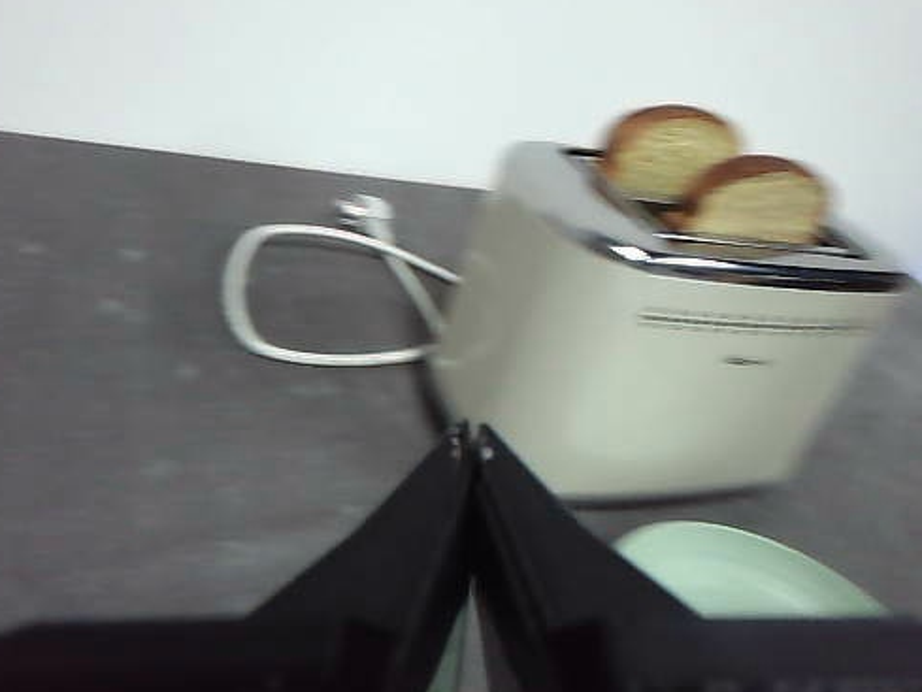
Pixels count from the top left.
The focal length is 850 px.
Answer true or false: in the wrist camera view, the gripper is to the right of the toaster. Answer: False.
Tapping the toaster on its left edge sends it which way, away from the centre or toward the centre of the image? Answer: Away from the centre.
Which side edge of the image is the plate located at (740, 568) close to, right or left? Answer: Right.
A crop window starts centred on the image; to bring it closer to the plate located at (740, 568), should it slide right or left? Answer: Right.
